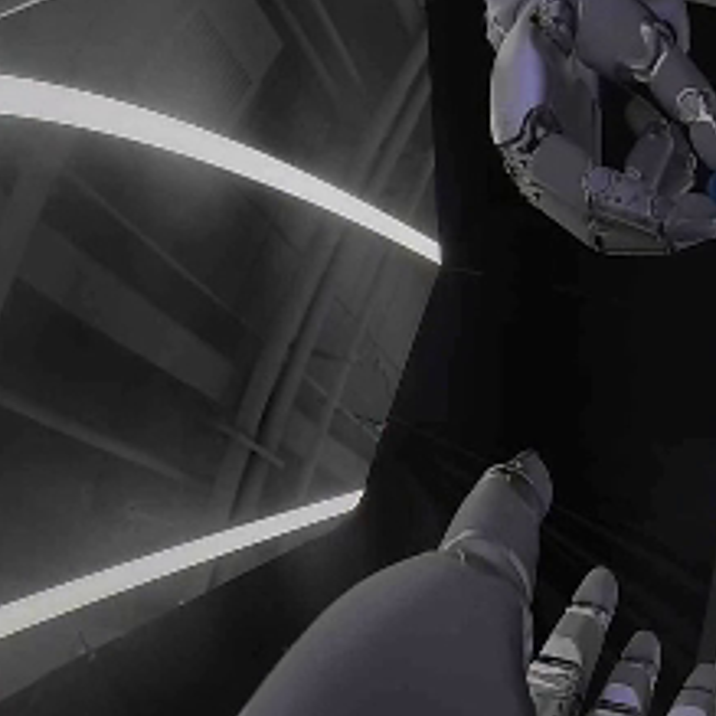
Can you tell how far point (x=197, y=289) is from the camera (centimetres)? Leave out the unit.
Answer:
255.6
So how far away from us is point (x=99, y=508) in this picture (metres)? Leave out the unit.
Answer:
2.152
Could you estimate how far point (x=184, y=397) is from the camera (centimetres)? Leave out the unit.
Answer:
256.7
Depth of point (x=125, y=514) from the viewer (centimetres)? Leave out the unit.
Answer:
228.2
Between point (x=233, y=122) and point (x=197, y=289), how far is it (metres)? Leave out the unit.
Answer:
0.781
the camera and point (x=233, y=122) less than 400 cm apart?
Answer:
Yep
